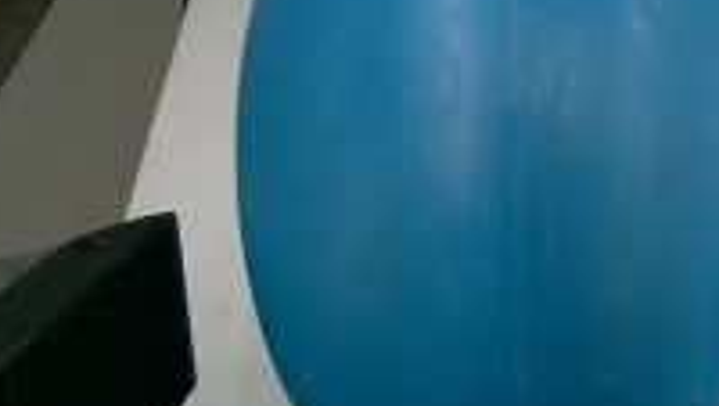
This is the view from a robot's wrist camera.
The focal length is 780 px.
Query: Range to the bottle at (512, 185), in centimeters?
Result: approximately 6.2 cm
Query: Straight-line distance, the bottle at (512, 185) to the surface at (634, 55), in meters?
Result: approximately 0.014 m
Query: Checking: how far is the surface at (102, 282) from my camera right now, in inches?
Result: approximately 3.2 in
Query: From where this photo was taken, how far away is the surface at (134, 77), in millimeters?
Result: approximately 1449 mm
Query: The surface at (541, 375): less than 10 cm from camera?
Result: yes
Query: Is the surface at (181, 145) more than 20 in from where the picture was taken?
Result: no
